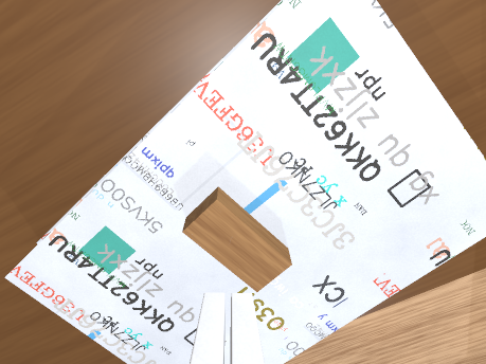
Report the depth value at the block at 237,240.
Estimated at 16.5 cm.
Pixel 301,220 or pixel 379,71, farther from camera?
Pixel 301,220, by depth.
From where the camera sits, does pixel 279,39 lie nearer than pixel 10,103? (yes/no)
yes
Tell me how far into the scene the book at 300,166 sits, measured from the camera.
The book at 300,166 sits about 16.7 cm away.
Next: pixel 32,275 or pixel 419,110, which is closer to the camera?
Pixel 419,110 is closest.
distance camera pixel 293,167
Close to 16.7 cm.
